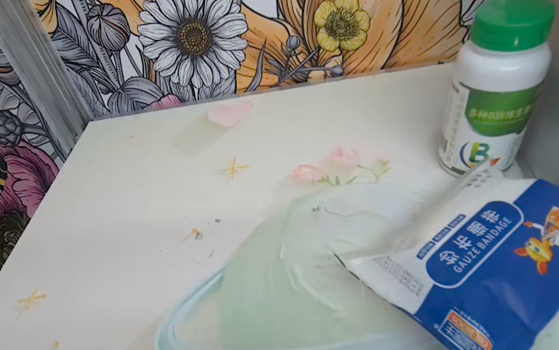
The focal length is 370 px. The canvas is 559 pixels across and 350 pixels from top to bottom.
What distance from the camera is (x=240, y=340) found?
225mm

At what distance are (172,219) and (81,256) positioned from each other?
85mm

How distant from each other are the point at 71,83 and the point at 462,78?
1.426 ft

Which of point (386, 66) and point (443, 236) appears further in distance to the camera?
point (386, 66)

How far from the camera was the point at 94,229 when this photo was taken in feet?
1.069

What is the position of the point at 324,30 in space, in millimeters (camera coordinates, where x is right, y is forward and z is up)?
(48, 446, 149)

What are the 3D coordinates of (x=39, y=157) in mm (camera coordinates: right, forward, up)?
(-279, 412, 18)

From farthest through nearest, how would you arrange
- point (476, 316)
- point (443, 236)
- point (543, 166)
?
point (543, 166)
point (443, 236)
point (476, 316)

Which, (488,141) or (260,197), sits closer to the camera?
(488,141)

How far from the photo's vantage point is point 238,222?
0.303 metres

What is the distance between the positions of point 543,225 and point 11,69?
493mm

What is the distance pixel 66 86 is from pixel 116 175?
6.29 inches

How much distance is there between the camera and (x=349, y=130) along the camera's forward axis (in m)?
0.371

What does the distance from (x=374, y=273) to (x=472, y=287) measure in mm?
49

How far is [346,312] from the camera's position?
230mm

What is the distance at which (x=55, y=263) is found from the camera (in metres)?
0.303

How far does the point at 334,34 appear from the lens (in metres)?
0.451

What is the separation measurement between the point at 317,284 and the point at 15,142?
1.160 ft

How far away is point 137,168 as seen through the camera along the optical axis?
386 millimetres

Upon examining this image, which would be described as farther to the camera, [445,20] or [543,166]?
[445,20]

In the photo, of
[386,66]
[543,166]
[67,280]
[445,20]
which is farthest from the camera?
[386,66]

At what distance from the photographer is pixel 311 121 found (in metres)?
0.393

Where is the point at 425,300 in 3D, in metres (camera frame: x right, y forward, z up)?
(0.077, 0.199, -0.064)
